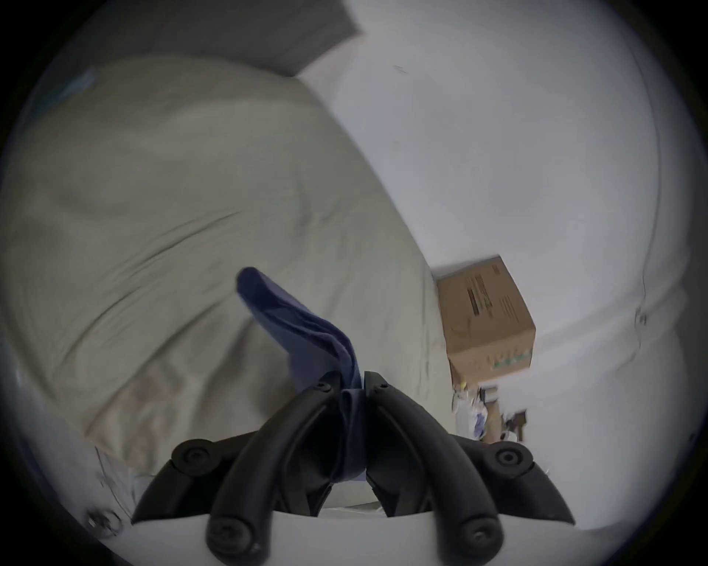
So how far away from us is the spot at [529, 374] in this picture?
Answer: 2139mm
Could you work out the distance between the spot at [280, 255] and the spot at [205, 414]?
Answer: 211mm
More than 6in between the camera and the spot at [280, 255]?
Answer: yes
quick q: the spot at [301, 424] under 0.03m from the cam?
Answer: no
